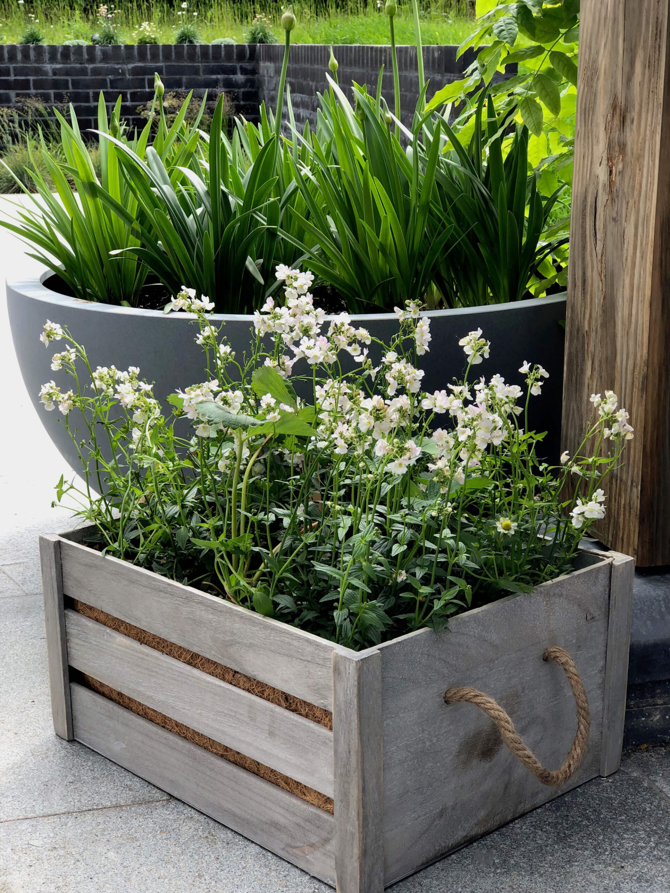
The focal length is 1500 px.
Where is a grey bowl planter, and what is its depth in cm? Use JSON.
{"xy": [186, 359], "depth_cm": 184.5}
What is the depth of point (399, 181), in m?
1.876
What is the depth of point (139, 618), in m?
1.573
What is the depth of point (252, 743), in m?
1.469
